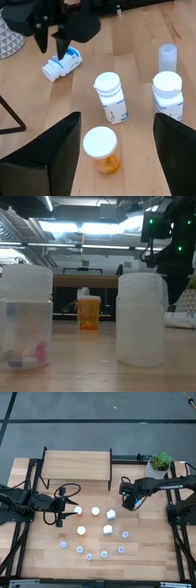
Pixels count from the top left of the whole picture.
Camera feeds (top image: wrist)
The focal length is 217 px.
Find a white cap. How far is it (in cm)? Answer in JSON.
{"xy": [101, 149], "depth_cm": 27.8}
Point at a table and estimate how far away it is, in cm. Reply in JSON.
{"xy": [58, 105], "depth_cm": 43.9}
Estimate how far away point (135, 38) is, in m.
0.539
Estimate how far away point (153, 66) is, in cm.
45.7
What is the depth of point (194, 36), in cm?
49.5
